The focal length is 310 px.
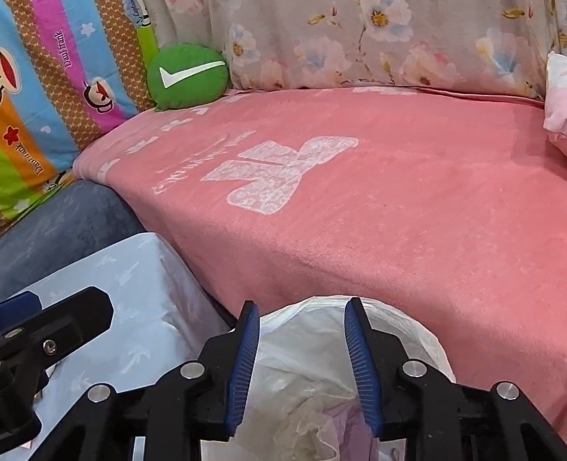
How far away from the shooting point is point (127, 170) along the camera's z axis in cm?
75.6

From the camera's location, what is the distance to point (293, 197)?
0.47 metres

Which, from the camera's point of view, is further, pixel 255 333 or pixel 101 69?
pixel 101 69

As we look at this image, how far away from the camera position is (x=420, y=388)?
0.225 ft

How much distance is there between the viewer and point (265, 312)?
0.50 meters

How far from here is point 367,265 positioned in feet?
1.11

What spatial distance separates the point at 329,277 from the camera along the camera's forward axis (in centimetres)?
37.2

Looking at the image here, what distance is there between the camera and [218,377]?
81 millimetres

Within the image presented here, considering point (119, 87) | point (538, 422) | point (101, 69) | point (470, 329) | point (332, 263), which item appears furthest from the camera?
point (119, 87)

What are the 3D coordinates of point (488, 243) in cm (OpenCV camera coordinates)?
(23.7, 1.5, 31.0)

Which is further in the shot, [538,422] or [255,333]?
[255,333]

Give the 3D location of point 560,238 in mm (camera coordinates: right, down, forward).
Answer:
(341, 9, 279)

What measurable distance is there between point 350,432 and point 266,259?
0.26 m

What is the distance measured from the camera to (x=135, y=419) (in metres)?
0.07

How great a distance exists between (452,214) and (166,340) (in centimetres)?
39.3

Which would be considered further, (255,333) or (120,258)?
(120,258)

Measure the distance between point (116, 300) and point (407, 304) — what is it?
0.41 m

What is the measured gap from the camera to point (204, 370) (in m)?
0.08

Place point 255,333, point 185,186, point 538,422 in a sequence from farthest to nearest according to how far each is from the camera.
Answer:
point 185,186 > point 255,333 > point 538,422

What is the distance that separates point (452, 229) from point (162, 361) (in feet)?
1.25

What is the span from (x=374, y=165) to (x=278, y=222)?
196 millimetres

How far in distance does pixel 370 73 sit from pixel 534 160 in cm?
59.4

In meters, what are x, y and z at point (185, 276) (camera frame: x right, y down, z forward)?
(-0.175, 0.082, 0.544)
